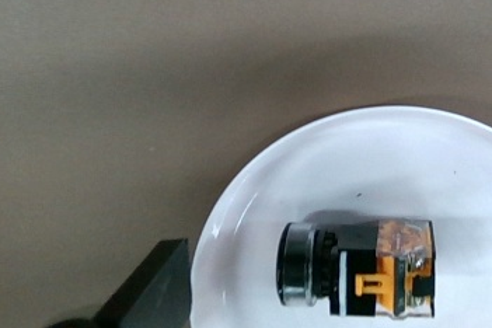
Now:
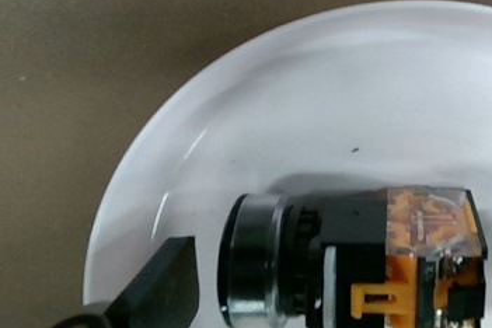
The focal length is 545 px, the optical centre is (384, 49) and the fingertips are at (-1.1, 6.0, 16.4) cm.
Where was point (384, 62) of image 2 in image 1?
[378, 140]
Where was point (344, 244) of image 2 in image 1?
[351, 250]
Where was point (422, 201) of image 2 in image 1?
[400, 227]
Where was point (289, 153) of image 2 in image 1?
[317, 197]
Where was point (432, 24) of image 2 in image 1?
[407, 118]
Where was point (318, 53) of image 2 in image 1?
[336, 135]
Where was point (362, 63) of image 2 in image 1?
[364, 141]
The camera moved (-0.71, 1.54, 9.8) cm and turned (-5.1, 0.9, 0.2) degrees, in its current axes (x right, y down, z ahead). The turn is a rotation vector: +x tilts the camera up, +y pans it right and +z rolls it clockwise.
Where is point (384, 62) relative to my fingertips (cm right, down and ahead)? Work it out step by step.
In image 1: (378, 140)
Lens distortion: small
With the camera's turn undone = (378, 140) rotated by (5.1, -0.9, -0.2) degrees = (370, 91)
Disparity in y = 91 - 62 = 29 px
Pixels from centre = 91 - 49 = 42 px
Depth = (focal length * move down - pixels from centre * move ahead) / disparity = (545 * 1.54 - 42 * 9.8) / 29 = (839.3 - 411.6) / 29 = 427.7 / 29 = 14.7 cm
Right of the camera = (x - centre x) * depth / focal length = (384 - 384) * 14.7 / 545 = 0.0 cm
Down from the camera = (y - centre y) * depth / focal length = (62 - 49) * 14.7 / 545 = 0.4 cm
From the fingertips = (right, down, depth) - fingertips = (0.0, 0.4, 14.7) - (-1.1, 6.0, 16.4) = (1.1, -5.6, -1.7) cm
Between the fingers? no
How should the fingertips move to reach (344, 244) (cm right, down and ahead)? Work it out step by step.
In image 1: (351, 250)
Lens distortion: small
With the camera's turn undone = (351, 250) rotated by (5.1, -0.9, -0.2) degrees = (344, 197)
Disparity in y = 197 - 244 = -47 px
Pixels from centre = 197 - 49 = 148 px
Depth = (focal length * move down - pixels from centre * move ahead) / disparity = (545 * 1.54 - 148 * 9.8) / (-47) = (839.3 - 1450.4) / (-47) = -611.1 / (-47) = 13.0 cm
Right of the camera = (x - centre x) * depth / focal length = (344 - 384) * 13.0 / 545 = -1.0 cm
Down from the camera = (y - centre y) * depth / focal length = (244 - 49) * 13.0 / 545 = 4.7 cm
From the fingertips = (right, down, depth) - fingertips = (-1.0, 4.7, 13.0) - (-1.1, 6.0, 16.4) = (0.1, -1.3, -3.4) cm
Between the fingers? maybe
